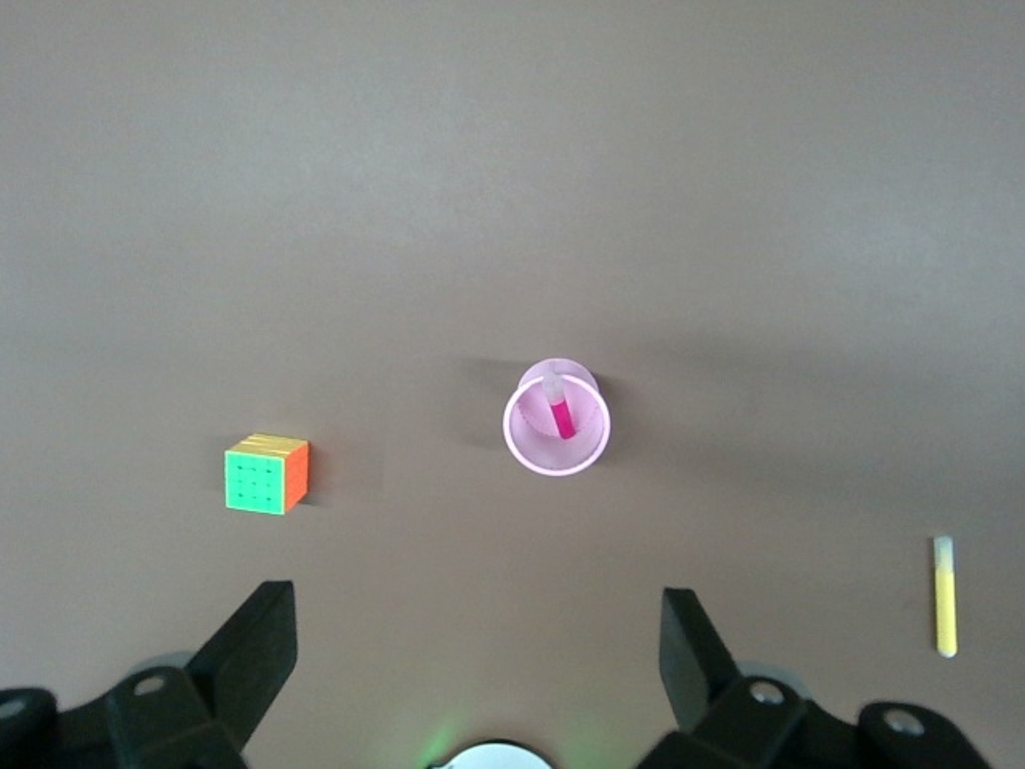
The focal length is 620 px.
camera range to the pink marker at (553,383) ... 51.4 centimetres
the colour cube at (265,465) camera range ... 60.1 centimetres
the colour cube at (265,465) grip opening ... 7.7 centimetres
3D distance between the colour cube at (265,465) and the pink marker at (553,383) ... 29.8 centimetres
